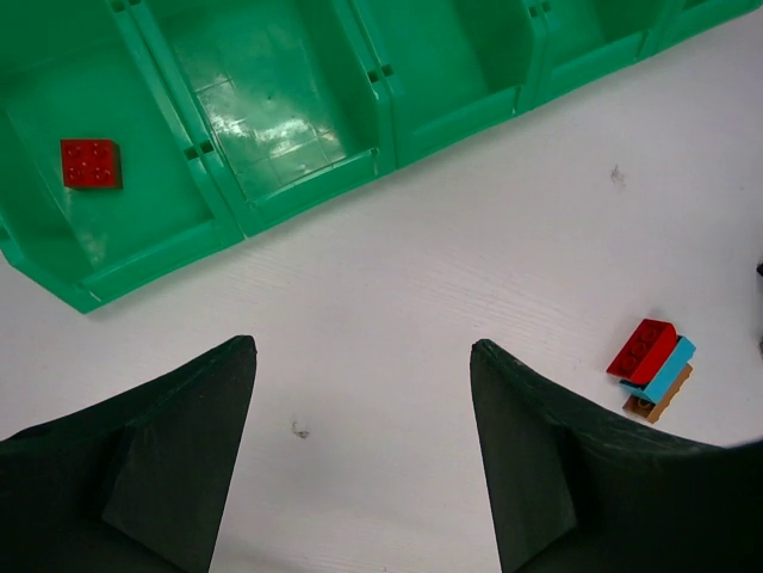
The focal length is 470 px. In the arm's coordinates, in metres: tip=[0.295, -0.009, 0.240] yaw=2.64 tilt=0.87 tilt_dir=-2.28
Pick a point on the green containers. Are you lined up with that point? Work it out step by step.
Green containers: pixel (274, 108)
Going straight down, the gripper lands at: (302, 305)
Gap right in the image ≈ -0.021 m
Gap up in the image ≈ 0.149 m
Image right, in the arm's axes = (cos(yaw), sin(yaw)) = (cos(2.64), sin(2.64)) = (-0.877, 0.481)
Image up, in the arm's axes = (-sin(yaw), cos(yaw)) = (-0.481, -0.877)
Move = gap right × image right + gap up × image up = -0.021 × (-0.877, 0.481) + 0.149 × (-0.481, -0.877) = (-0.053, -0.141) m
Target = tip + move = (0.295, -0.009) + (-0.053, -0.141) = (0.242, -0.150) m
Length of the move = √((-0.053)² + (-0.141)²) = 0.151 m
Lined up (within 0.02 m)? 0.151 ≥ 0.02, so no
